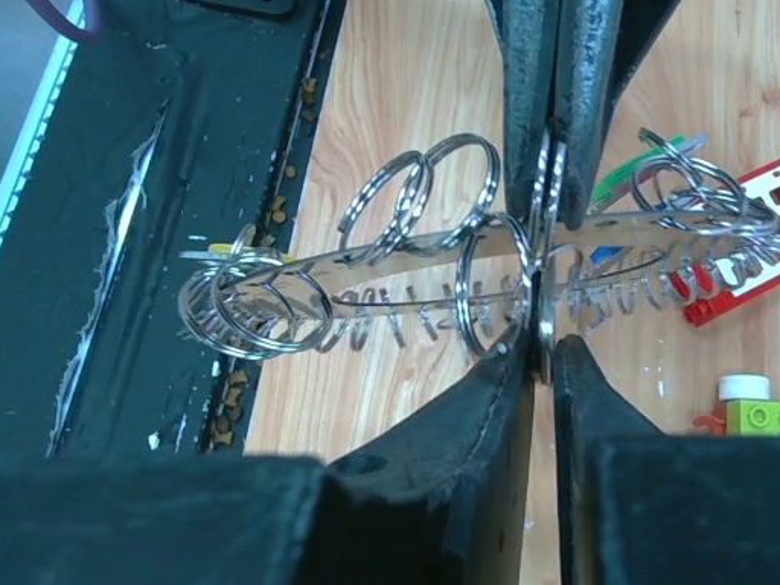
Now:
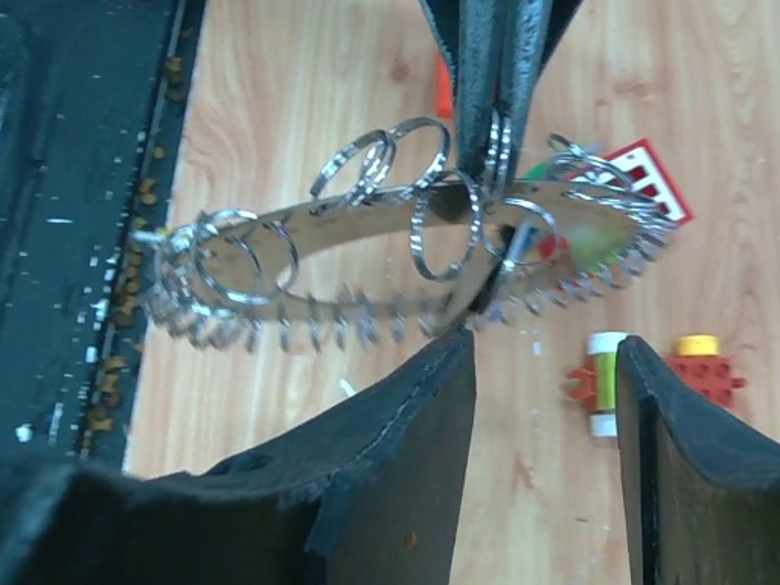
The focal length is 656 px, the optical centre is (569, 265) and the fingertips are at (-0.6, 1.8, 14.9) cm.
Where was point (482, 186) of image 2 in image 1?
[528, 231]
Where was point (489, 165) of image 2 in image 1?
[536, 204]
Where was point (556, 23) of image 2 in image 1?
[646, 13]
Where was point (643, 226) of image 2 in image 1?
[756, 250]
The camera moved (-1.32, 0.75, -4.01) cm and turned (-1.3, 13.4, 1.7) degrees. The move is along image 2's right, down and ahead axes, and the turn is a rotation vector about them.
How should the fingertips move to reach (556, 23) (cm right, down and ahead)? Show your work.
Match in image 1: (646, 13)
Lens distortion: small
Corrected for the turn = (646, 13) rotated by (1.3, -13.4, -1.7) degrees = (484, -5)
Shift in x = 484 - 556 = -72 px
Pixels from centre = 484 - 569 = -85 px
Depth = (focal length × move right - pixels from centre × move ahead) / shift = (656 × (-1.32) - (-85) × (-4.01)) / (-72) = (-865.92 - 340.85) / (-72) = -1206.77 / (-72) = 16.8 cm
Right of the camera = (x - centre x) × depth / focal length = (556 - 569) × 16.8 / 656 = -0.3 cm
Down from the camera = (y - centre y) × depth / focal length = (23 - 265) × 16.8 / 656 = -6.2 cm
From the fingertips = (right, down, depth) - fingertips = (-0.3, -6.2, 16.8) - (-0.6, 1.8, 14.9) = (0.3, -8.0, 1.9) cm
If I closed now, would that point be between the fingertips? no
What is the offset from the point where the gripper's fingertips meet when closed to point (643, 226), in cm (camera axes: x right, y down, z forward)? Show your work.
Match in image 1: (756, 250)
Lens distortion: small
Corrected for the turn = (756, 250) rotated by (1.3, -13.4, -1.7) degrees = (597, 233)
Shift in x = 597 - 643 = -46 px
Pixels from centre = 597 - 569 = 28 px
Depth = (focal length × move right - pixels from centre × move ahead) / shift = (656 × (-1.32) - 28 × (-4.01)) / (-46) = (-865.92 - (-112.28)) / (-46) = -753.64 / (-46) = 16.4 cm
Right of the camera = (x - centre x) × depth / focal length = (643 - 569) × 16.4 / 656 = 1.8 cm
Down from the camera = (y - centre y) × depth / focal length = (226 - 265) × 16.4 / 656 = -1.0 cm
From the fingertips = (right, down, depth) - fingertips = (1.8, -1.0, 16.4) - (-0.6, 1.8, 14.9) = (2.4, -2.8, 1.5) cm
If I closed now, would that point be between the fingertips? no
